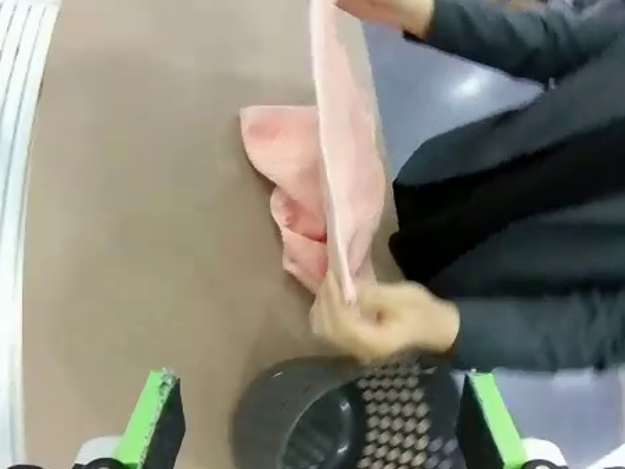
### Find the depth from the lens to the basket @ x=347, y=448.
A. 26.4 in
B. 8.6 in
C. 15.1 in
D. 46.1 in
A. 26.4 in

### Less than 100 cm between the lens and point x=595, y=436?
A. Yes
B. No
B. No

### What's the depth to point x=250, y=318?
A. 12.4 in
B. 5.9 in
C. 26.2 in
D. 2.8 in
C. 26.2 in

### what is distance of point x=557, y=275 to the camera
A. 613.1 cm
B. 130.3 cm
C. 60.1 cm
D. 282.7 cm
C. 60.1 cm

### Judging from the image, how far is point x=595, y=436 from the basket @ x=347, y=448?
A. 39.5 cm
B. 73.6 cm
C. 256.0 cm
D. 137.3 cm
C. 256.0 cm

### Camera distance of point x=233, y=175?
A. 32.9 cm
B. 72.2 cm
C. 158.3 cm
B. 72.2 cm

